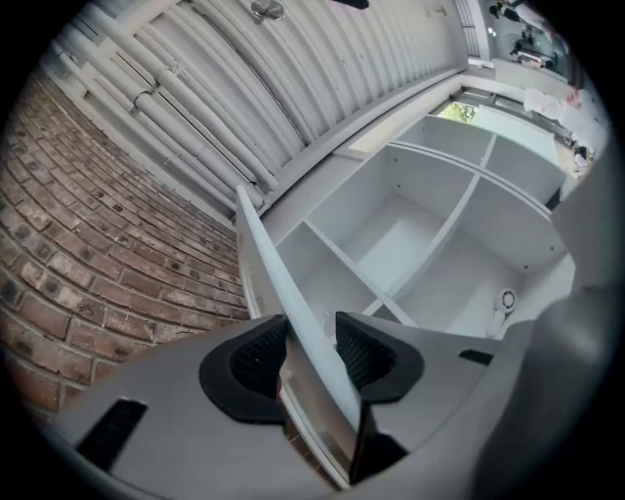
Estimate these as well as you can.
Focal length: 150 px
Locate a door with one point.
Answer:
(277, 272)
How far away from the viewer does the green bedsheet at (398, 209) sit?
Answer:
not found
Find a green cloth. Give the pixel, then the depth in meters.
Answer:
not in this picture
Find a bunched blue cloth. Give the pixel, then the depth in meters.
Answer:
not in view
